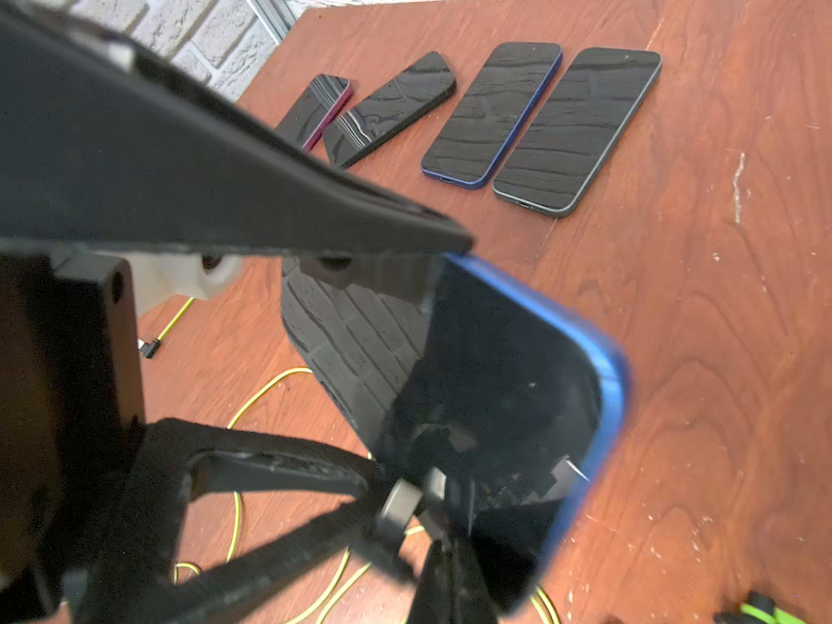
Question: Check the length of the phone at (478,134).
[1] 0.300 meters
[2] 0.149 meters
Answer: 2

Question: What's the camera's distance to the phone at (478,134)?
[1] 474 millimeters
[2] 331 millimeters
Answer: 2

